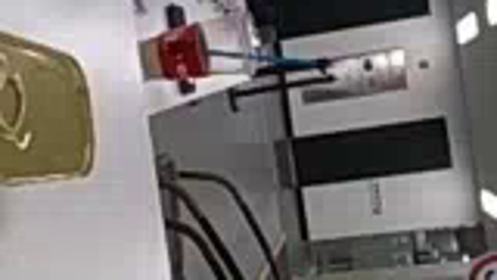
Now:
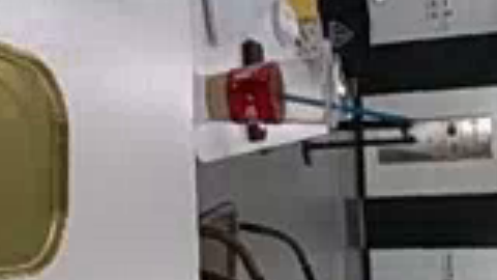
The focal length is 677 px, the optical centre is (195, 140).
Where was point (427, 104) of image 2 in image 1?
[342, 42]
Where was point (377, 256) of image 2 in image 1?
[309, 193]
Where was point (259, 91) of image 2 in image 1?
[187, 50]
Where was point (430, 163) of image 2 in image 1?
[350, 99]
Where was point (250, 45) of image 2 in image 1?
[172, 8]
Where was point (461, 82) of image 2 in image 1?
[372, 18]
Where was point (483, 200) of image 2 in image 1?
[402, 129]
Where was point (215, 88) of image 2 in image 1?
[149, 51]
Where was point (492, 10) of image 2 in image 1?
out of view
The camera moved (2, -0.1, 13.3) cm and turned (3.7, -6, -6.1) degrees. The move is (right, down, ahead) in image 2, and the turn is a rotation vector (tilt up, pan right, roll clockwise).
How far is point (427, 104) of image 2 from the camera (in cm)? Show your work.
In image 1: (342, 42)
Lens distortion: small
Corrected for the turn = (342, 42) rotated by (-3.7, 6, 6.1) degrees = (424, 104)
Parallax in x = 424 - 427 = -3 px, too small to triangulate
Estimated depth ~ 845.8 cm
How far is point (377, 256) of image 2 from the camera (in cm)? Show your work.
In image 1: (309, 193)
Lens distortion: small
Corrected for the turn = (309, 193) rotated by (-3.7, 6, 6.1) degrees = (376, 255)
Parallax in x = 376 - 377 = -1 px, too small to triangulate
Estimated depth ~ 874.8 cm
